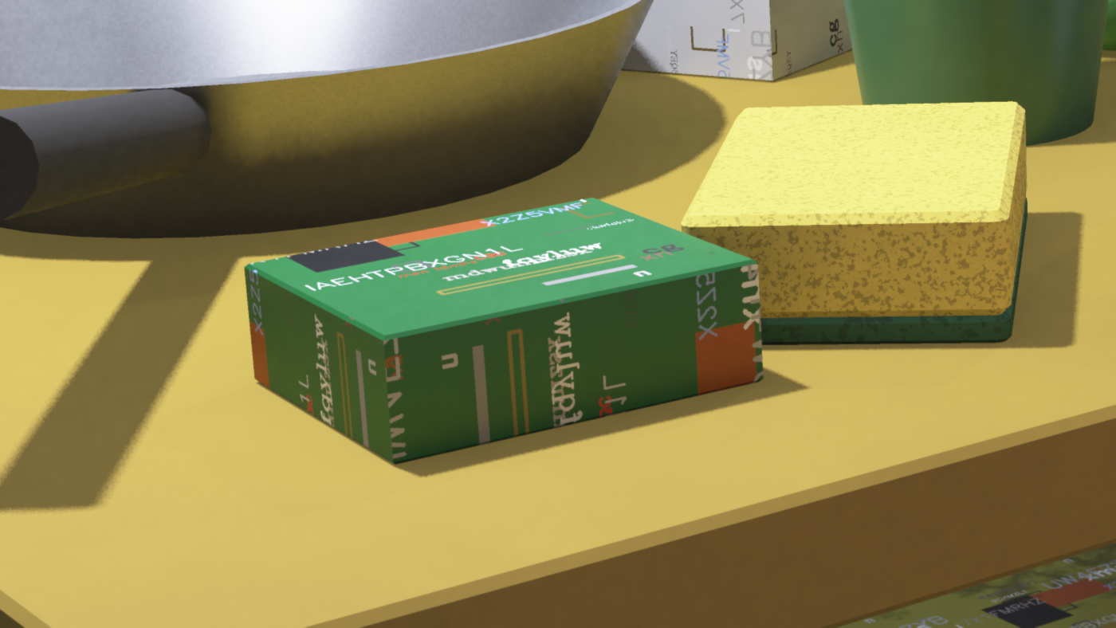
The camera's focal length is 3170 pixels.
Q1. What's the distance from my viewpoint to the sponge at [874, 219]?
A1. Estimated at 0.689 metres.

Q2. Range to the box at [503, 327]?
A2. Looks like 0.643 metres.

Q3. Going by depth from the camera, is the surface at [597, 112] the nearer one relative to the surface at [543, 614]?
A3. no

Q4. i need the depth for the surface at [666, 384]
A4. 0.665 metres or so.

Q5. Roughly how far is the sponge at [874, 219] from the box at [503, 327] in the actual scene?
A5. About 0.095 metres apart.

